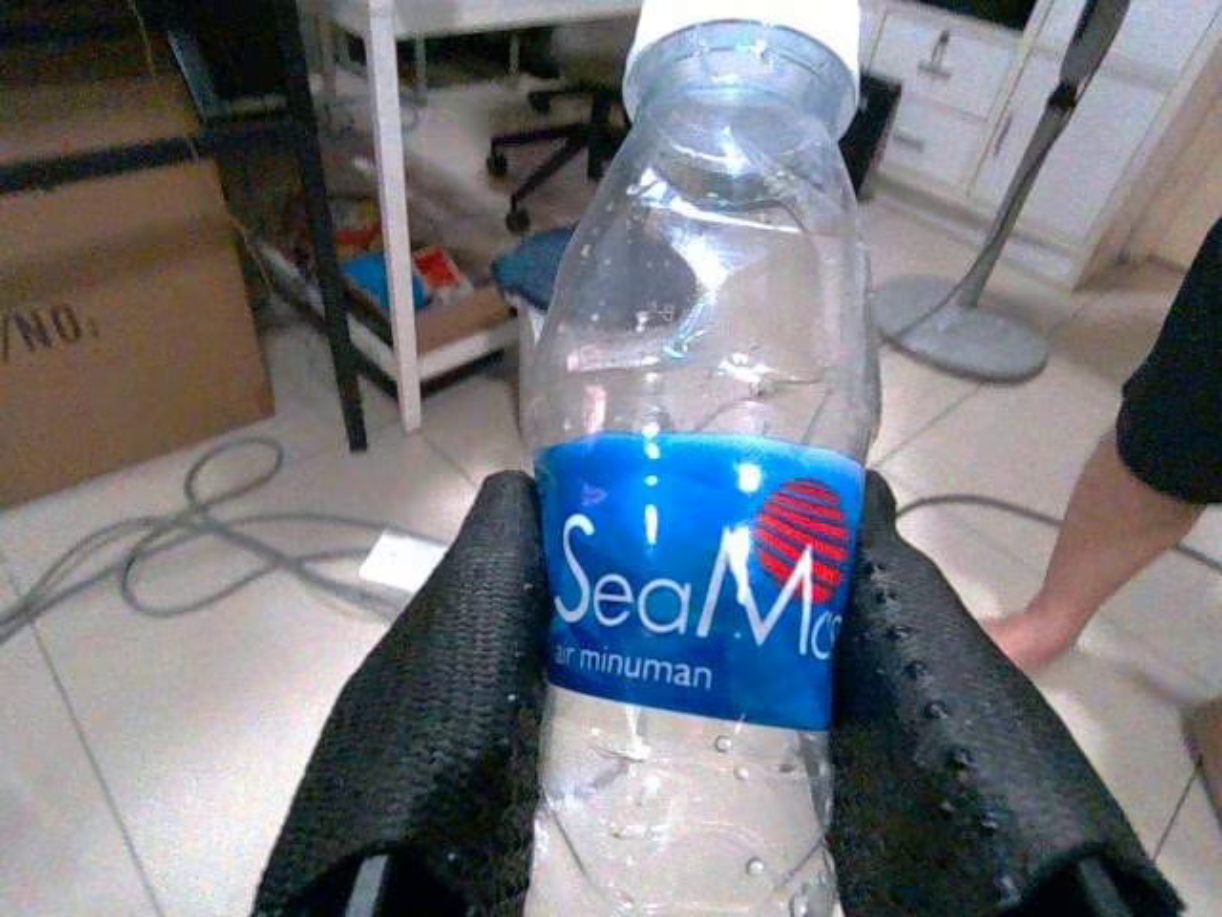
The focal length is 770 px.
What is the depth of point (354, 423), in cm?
110.6
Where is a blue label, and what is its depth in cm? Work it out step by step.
Position in the image: (697, 549)
Opposite edges: (545, 549), (847, 593)
Span in pixels = sqrt((847 - 545)^2 + (593 - 549)^2) = 305 px
Real span ≈ 2.9 cm
Distance = focal length * real span / span in pixels = 770 * 2.9 / 305 = 7.3 cm
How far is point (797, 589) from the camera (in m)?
0.069
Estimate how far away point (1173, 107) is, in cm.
152.5
